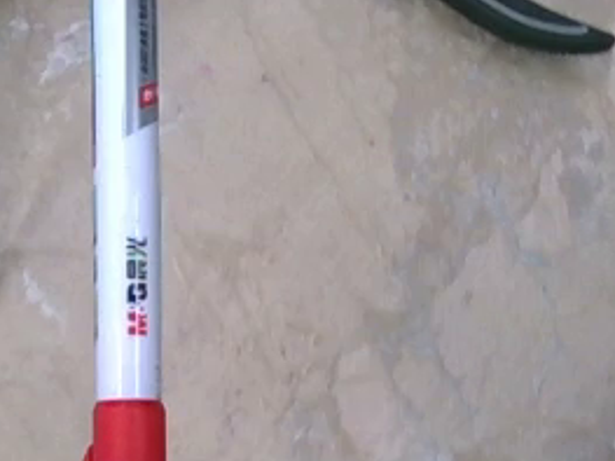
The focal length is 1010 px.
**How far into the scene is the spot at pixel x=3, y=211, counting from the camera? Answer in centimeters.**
35.7 cm

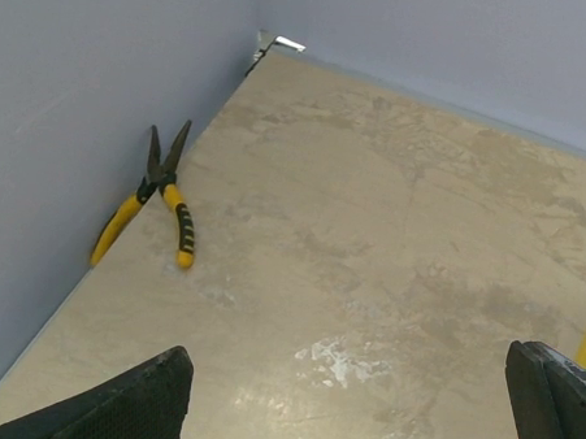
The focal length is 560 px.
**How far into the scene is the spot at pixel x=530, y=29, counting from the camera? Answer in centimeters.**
57.4 cm

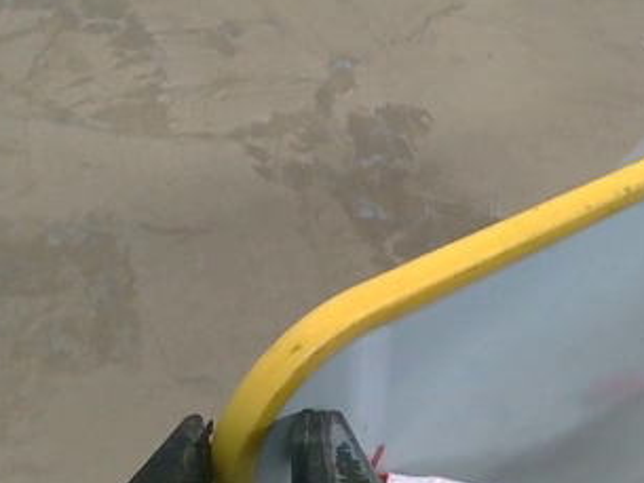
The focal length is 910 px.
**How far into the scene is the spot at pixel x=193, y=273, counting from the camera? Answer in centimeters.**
44.1 cm

